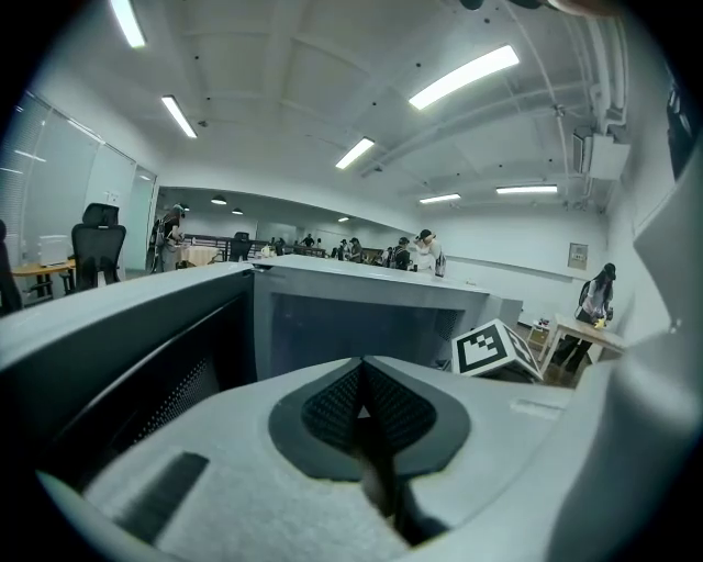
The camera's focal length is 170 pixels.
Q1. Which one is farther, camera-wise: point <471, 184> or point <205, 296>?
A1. The farther one is point <471, 184>.

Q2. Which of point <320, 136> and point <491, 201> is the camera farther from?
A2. Farther: point <491, 201>

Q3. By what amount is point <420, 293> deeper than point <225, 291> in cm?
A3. Point <420, 293> is 10 centimeters farther back.

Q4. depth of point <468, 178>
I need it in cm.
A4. That's 323 centimeters.

